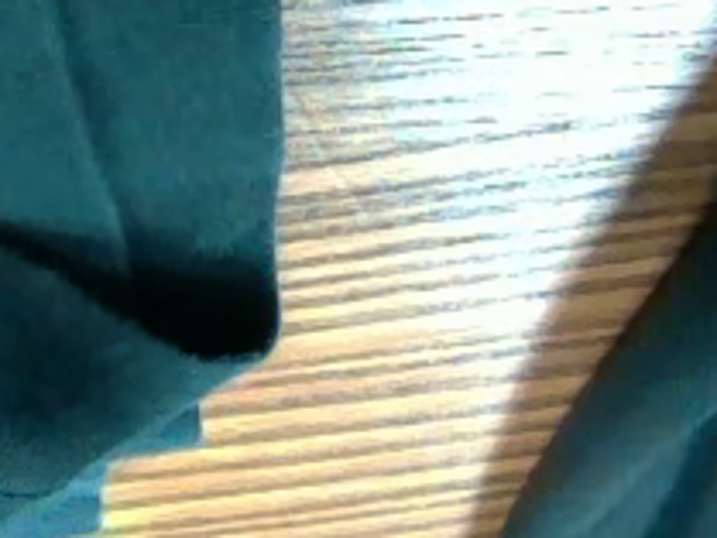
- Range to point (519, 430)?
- 0.18 m.
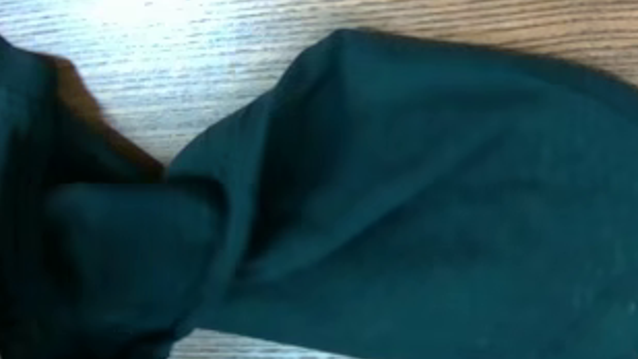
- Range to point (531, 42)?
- 0.24 m.
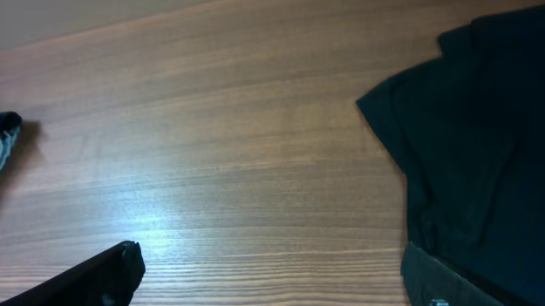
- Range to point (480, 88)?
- 0.38 m.
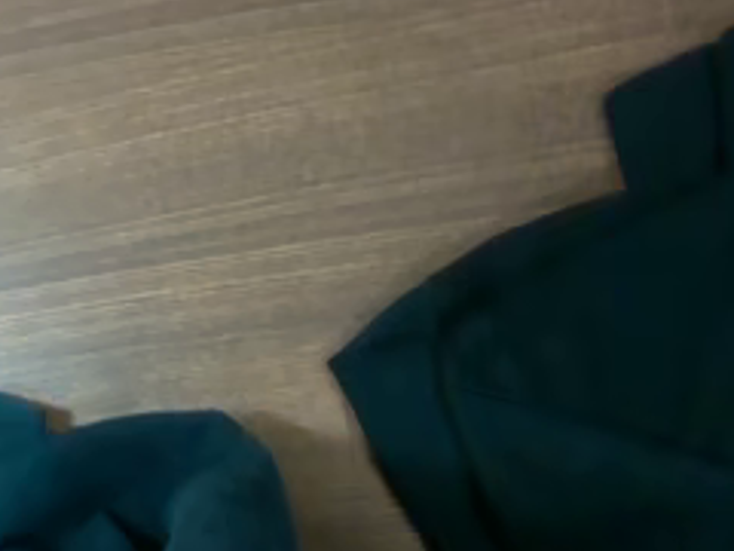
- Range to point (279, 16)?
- 0.51 m.
